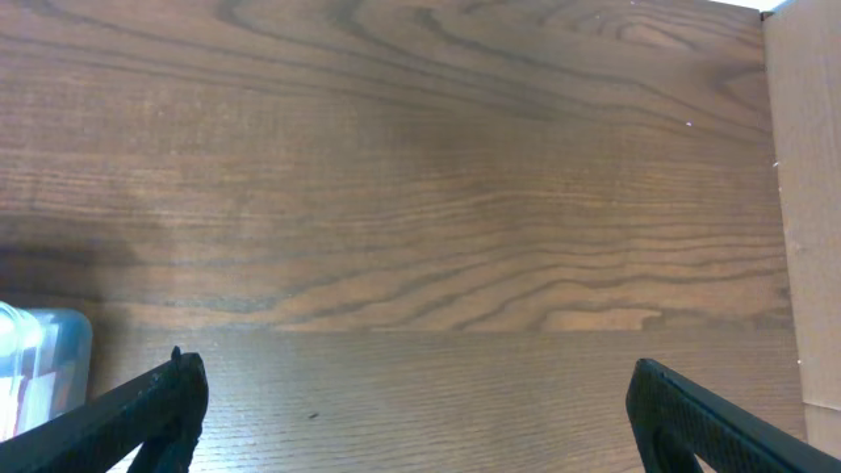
the container at column 45, row 334 distance from fingertips = 0.261 m
